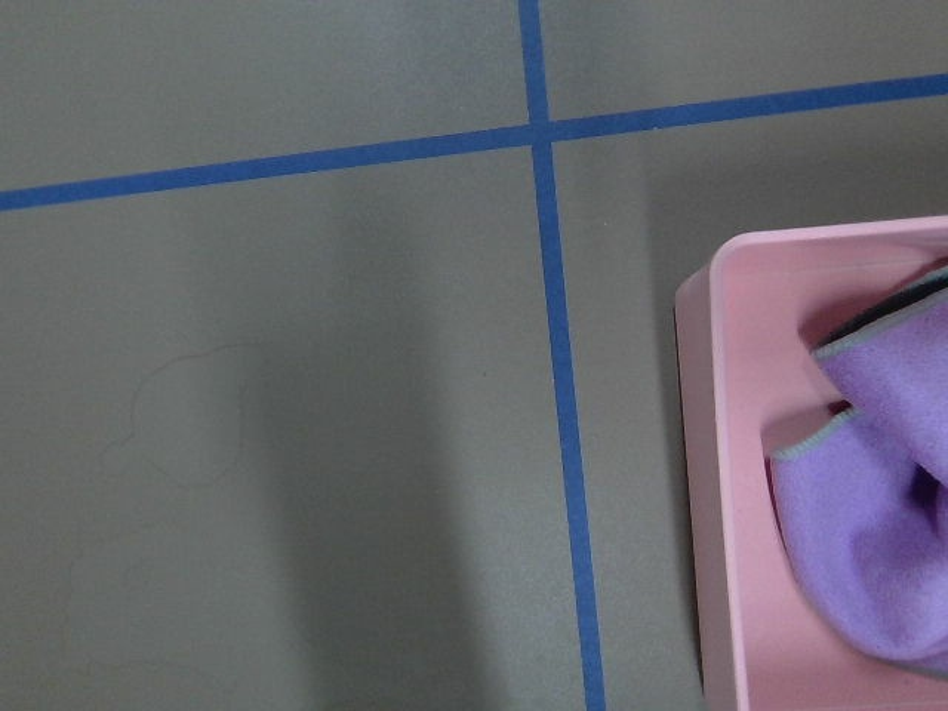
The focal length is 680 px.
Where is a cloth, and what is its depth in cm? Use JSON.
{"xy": [873, 519], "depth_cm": 33.0}
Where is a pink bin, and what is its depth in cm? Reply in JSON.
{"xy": [754, 385], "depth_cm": 34.0}
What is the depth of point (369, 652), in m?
0.36
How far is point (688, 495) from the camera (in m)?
0.35
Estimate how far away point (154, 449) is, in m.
0.36
